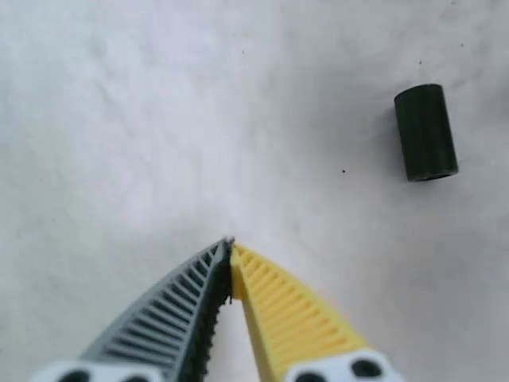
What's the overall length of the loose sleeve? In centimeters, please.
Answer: 3.8 cm
